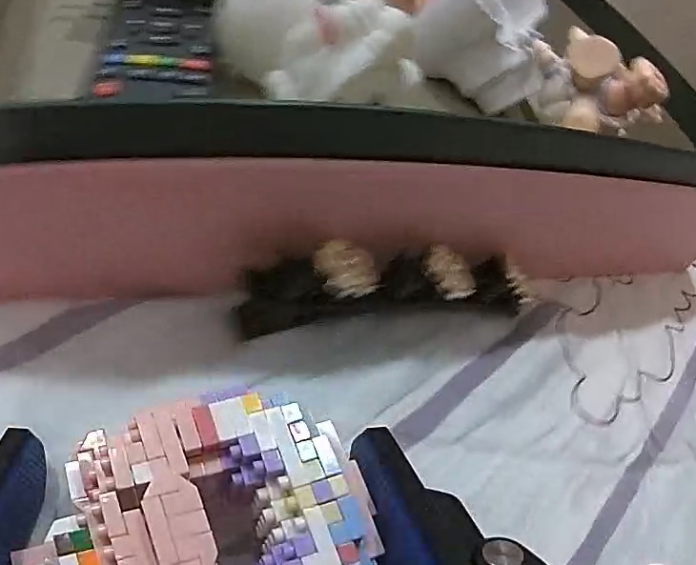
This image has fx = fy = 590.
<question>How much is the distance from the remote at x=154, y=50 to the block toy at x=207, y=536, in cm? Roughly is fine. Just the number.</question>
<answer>16</answer>
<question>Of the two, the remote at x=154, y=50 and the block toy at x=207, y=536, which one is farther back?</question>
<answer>remote</answer>
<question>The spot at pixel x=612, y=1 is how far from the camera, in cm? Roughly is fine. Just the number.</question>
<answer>135</answer>
